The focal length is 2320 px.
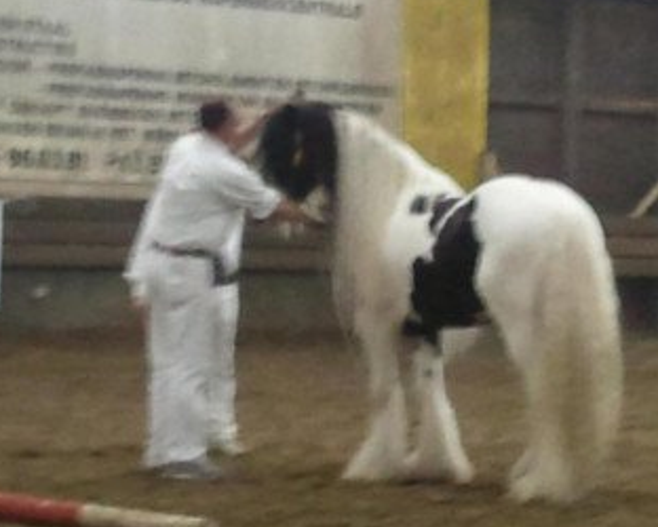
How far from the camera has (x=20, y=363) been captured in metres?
17.0

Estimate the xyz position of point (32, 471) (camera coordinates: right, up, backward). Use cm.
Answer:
(-135, -94, -1061)

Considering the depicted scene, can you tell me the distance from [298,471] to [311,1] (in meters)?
10.1

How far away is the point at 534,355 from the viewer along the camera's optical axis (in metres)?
9.47

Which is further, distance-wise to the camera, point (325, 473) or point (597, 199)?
point (597, 199)

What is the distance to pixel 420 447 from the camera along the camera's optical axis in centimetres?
1025

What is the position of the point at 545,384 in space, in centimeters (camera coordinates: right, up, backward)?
(88, -49, -943)

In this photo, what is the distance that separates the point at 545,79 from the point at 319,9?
2.95m

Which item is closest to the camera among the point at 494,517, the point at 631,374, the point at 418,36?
the point at 494,517

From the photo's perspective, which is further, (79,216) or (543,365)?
(79,216)

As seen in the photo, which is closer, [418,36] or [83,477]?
[83,477]

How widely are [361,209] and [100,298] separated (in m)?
9.19

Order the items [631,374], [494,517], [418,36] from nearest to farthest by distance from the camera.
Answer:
1. [494,517]
2. [631,374]
3. [418,36]

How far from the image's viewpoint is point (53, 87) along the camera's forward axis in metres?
18.8

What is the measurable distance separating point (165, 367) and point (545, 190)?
1884 mm

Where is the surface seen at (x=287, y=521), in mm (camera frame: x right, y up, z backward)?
(-157, -989, -8926)

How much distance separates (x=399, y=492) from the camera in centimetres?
991

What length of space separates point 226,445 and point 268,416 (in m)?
2.22

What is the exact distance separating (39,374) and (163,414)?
616 centimetres

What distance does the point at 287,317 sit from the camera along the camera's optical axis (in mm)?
20302

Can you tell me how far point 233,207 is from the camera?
10.4 m

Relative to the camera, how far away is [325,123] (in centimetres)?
1043

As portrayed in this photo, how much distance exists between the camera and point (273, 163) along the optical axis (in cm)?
1045
